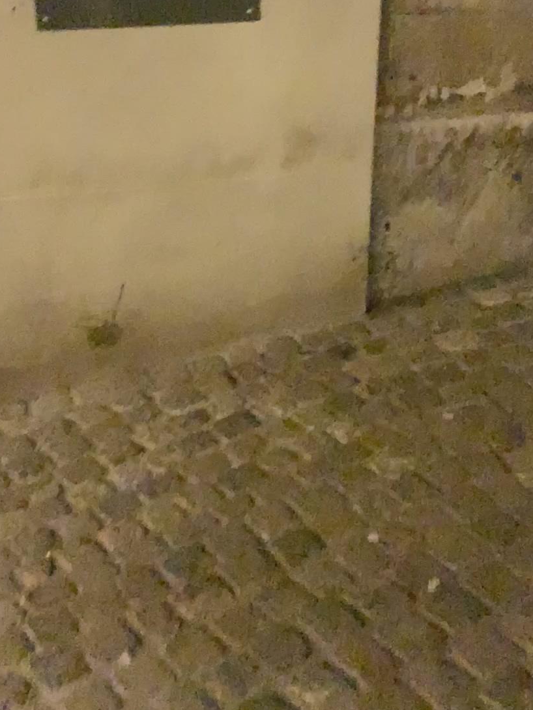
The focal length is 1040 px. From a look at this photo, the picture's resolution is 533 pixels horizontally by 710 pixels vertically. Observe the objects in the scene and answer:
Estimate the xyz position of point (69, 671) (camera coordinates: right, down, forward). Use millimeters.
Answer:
(-348, 557, 1878)

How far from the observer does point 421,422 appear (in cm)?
258

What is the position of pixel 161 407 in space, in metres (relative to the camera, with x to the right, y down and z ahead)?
(-0.27, 0.14, 2.73)

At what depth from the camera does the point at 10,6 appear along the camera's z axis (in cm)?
239

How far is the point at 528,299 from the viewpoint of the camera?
3.11m

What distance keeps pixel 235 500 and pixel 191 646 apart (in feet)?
1.54

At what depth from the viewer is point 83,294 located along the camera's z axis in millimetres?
2758

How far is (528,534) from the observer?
2154 mm

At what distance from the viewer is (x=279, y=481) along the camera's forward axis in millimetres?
2399

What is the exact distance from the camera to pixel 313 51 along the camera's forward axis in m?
2.68

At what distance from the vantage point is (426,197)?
3.06 m

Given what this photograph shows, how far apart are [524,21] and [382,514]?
1.54m

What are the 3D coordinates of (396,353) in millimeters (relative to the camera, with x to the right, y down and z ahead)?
(361, -4, 2890)

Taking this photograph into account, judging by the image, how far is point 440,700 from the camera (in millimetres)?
1759
